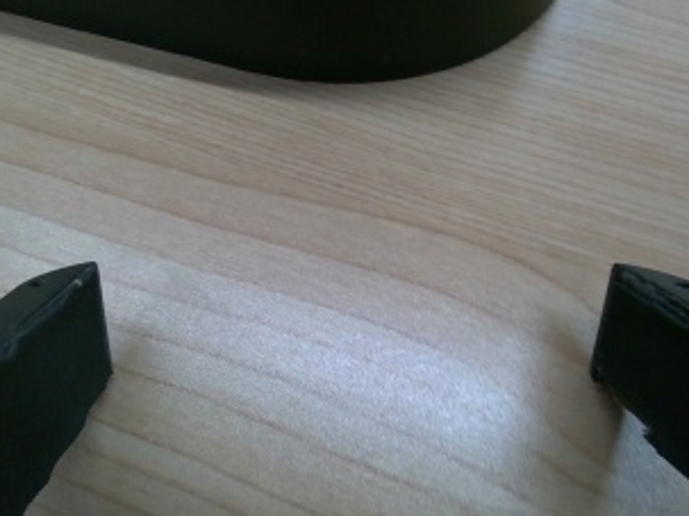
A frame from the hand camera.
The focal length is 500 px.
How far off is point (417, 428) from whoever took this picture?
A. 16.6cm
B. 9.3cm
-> B
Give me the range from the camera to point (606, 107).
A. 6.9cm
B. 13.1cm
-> B
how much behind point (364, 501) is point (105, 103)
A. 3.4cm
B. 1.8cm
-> A
